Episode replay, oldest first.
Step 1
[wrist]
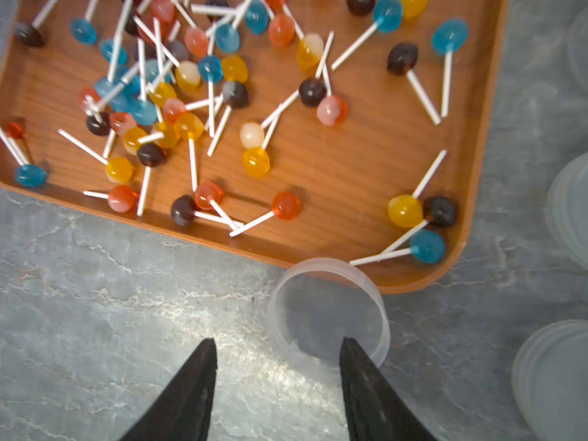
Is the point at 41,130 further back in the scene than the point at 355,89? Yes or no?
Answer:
Yes
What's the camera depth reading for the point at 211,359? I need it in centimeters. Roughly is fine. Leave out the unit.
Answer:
9
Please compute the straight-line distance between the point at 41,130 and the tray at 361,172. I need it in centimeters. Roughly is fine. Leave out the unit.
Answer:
22
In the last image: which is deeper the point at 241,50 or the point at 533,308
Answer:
point at 241,50
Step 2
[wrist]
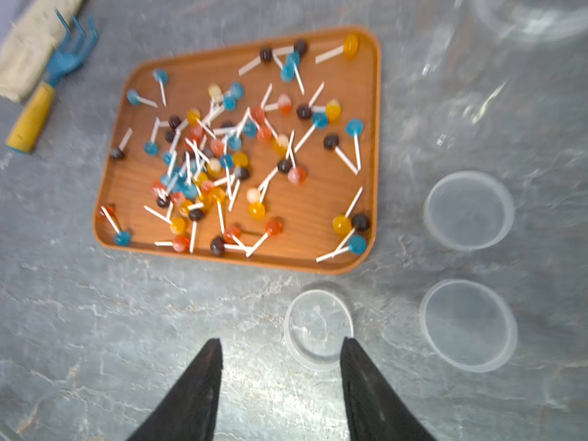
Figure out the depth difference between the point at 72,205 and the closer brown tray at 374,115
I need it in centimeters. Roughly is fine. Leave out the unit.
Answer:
8
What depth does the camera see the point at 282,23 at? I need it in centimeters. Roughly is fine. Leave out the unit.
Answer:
28
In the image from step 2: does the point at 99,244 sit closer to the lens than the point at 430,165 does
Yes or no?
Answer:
No
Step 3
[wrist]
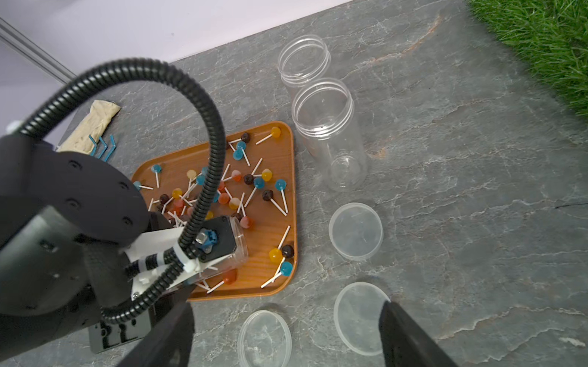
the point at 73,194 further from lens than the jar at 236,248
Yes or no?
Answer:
No
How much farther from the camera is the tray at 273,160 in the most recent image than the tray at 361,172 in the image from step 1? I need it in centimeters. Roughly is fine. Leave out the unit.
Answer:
22
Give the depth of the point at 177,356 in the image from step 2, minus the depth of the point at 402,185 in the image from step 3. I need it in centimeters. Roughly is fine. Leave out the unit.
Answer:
-5
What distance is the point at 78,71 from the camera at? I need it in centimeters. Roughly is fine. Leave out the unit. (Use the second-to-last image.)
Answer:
36
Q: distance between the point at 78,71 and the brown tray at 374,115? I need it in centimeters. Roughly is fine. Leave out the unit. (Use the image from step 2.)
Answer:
44
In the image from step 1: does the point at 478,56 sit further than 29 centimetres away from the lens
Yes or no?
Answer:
No
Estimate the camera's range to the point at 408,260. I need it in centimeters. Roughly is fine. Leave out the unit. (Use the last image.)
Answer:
25
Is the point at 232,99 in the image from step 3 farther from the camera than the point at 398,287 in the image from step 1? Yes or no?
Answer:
Yes
